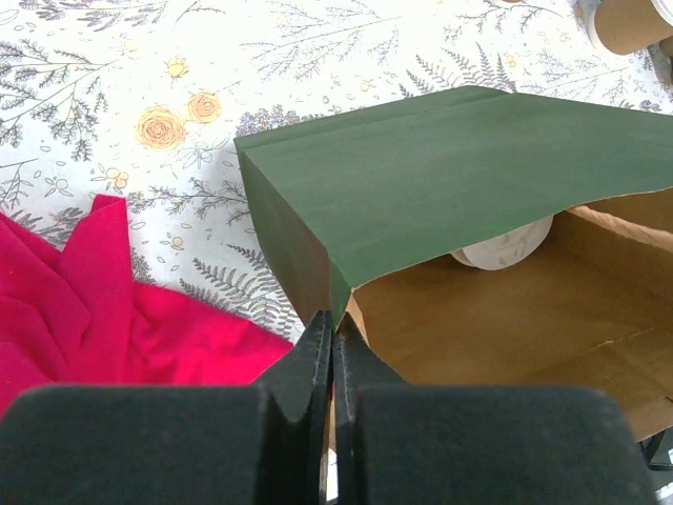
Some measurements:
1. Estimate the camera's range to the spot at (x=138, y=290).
The spot at (x=138, y=290) sits about 345 mm away.
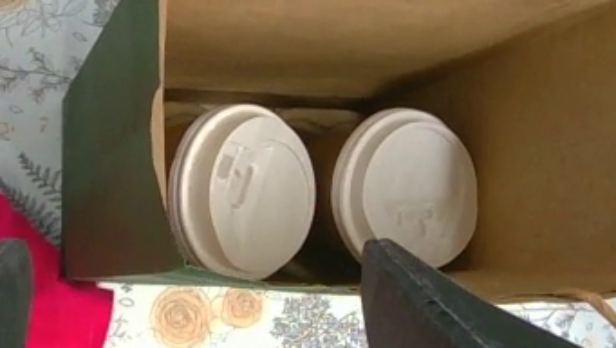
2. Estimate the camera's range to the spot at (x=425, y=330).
The spot at (x=425, y=330) sits about 110 mm away.
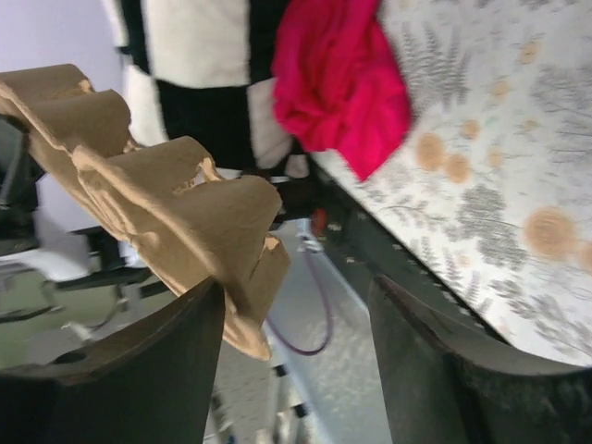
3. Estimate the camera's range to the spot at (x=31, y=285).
The spot at (x=31, y=285) sits about 859 mm away.
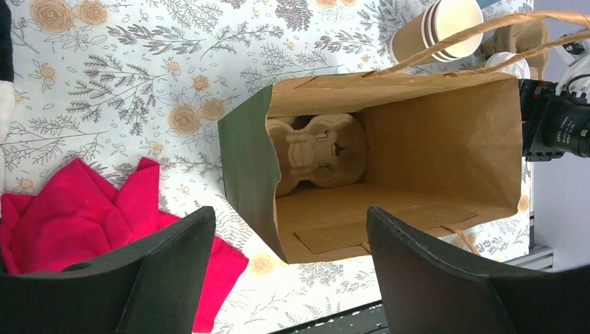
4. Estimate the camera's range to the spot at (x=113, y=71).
The spot at (x=113, y=71) sits about 366 mm away.
